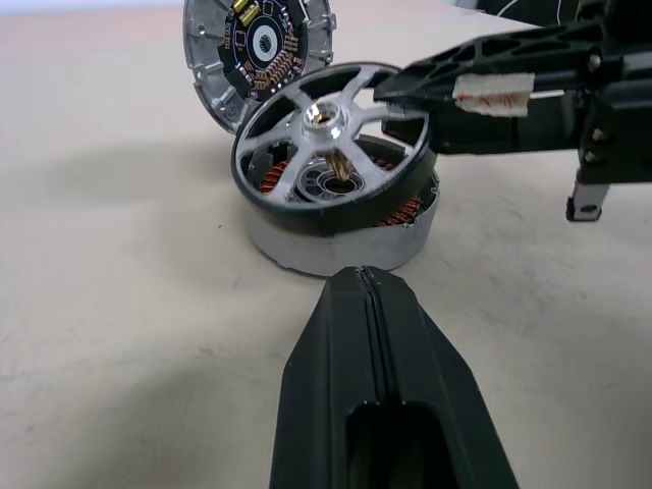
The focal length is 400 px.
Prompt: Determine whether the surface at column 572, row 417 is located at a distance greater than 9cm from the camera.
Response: yep

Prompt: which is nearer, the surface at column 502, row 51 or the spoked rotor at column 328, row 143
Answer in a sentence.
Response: Comparing how far the surface at column 502, row 51 and the spoked rotor at column 328, row 143 are from the camera, the nearer is the surface at column 502, row 51.

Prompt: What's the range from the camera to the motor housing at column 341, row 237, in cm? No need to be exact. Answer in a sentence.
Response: The camera's distance to the motor housing at column 341, row 237 comes out to 16cm.

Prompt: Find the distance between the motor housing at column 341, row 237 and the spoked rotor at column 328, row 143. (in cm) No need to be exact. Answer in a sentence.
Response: As the crow flies, the motor housing at column 341, row 237 to the spoked rotor at column 328, row 143 is 4cm.

